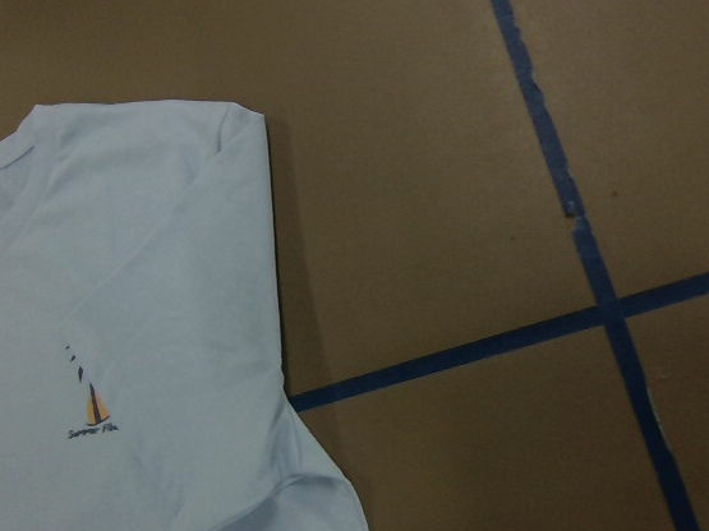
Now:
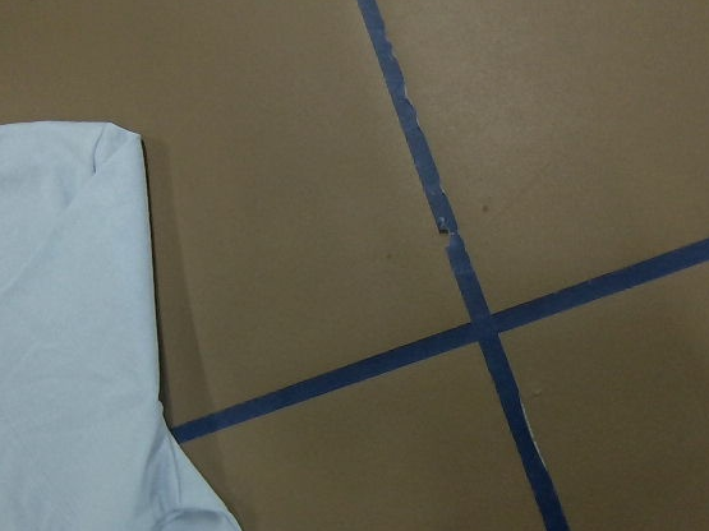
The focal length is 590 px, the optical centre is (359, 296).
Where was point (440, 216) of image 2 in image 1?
[567, 200]
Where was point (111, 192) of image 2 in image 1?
[235, 169]
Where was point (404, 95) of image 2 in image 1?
[532, 80]
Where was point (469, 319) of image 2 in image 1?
[595, 303]
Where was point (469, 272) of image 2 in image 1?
[596, 256]
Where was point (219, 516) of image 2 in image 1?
[336, 483]
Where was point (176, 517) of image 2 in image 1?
[294, 482]
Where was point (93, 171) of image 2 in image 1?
[218, 149]
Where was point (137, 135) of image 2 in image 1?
[261, 116]
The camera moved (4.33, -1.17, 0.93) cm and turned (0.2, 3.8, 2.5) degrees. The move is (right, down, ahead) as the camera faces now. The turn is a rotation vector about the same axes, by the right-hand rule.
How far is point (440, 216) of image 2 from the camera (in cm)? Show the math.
Same point in image 1: (567, 200)
Lens distortion: small
Corrected for the turn = (567, 200) rotated by (-0.2, -3.8, -2.5) degrees = (520, 196)
Disparity in x = 520 - 440 = 80 px
Pixels from centre = 520 - 359 = 161 px
Depth = (focal length * move right - pixels from centre * move ahead) / disparity = (590 * 4.33 - 161 * 0.93) / 80 = (2554.7 - 149.73) / 80 = 2404.97 / 80 = 30.1 cm
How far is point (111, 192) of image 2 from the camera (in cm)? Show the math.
Same point in image 1: (235, 169)
Lens distortion: small
Corrected for the turn = (235, 169) rotated by (-0.2, -3.8, -2.5) degrees = (188, 176)
Disparity in x = 188 - 111 = 77 px
Pixels from centre = 188 - 359 = -171 px
Depth = (focal length * move right - pixels from centre * move ahead) / disparity = (590 * 4.33 - (-171) * 0.93) / 77 = (2554.7 - (-159.03)) / 77 = 2713.73 / 77 = 35.2 cm
